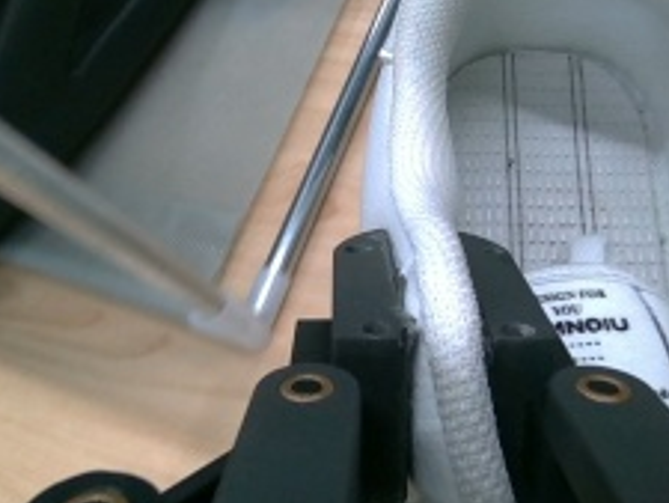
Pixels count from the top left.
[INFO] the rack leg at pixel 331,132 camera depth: 0.244 m.
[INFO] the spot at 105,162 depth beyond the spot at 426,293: 0.193 m.
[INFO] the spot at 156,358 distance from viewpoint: 0.238 m.
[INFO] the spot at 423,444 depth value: 0.082 m.
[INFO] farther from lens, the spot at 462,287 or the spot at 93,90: The spot at 93,90.
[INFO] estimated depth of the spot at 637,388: 0.070 m.
